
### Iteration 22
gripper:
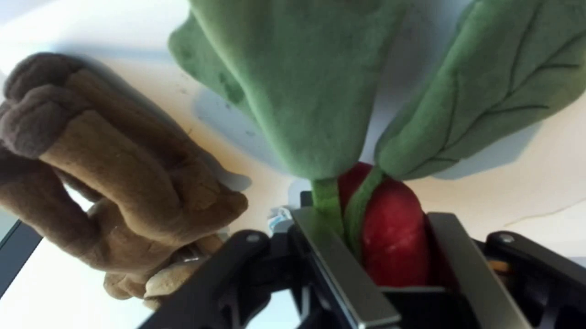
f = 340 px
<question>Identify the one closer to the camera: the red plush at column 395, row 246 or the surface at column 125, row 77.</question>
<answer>The red plush at column 395, row 246 is the nearer one.</answer>
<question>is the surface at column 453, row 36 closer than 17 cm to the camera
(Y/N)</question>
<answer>Y</answer>

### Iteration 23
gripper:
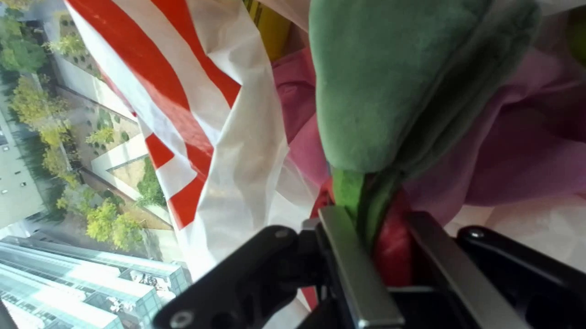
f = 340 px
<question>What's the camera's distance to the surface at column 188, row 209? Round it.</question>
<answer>Its depth is about 22 cm.</answer>

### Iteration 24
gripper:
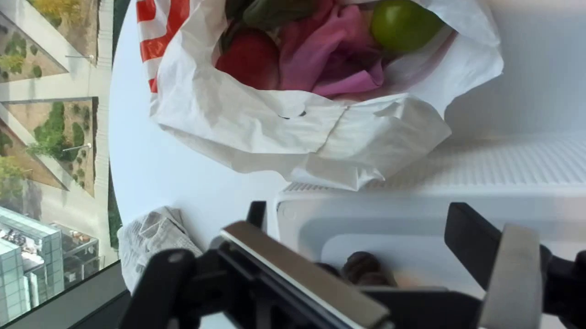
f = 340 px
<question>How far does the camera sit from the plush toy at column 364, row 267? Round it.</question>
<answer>I'd say 28 cm.</answer>
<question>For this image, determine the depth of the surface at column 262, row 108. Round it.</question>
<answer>It's roughly 30 cm from the lens.</answer>

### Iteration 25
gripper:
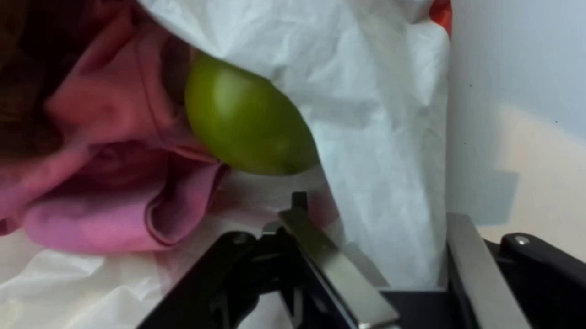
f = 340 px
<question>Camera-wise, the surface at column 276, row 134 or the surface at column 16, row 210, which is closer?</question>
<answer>The surface at column 276, row 134.</answer>
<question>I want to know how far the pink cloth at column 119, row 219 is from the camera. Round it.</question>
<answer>13 cm or so.</answer>
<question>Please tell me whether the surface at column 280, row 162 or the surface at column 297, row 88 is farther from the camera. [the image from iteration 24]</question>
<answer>The surface at column 297, row 88, by depth.</answer>
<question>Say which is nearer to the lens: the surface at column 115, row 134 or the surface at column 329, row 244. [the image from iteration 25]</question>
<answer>That would be the surface at column 329, row 244.</answer>
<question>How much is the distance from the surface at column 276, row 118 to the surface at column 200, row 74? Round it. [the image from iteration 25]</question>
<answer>Just about 3 cm.</answer>
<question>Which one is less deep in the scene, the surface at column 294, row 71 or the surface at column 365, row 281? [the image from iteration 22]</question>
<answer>That's the surface at column 365, row 281.</answer>
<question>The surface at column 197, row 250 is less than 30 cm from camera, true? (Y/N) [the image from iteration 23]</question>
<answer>Y</answer>
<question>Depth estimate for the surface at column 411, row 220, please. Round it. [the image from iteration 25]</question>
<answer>10 cm from the camera.</answer>
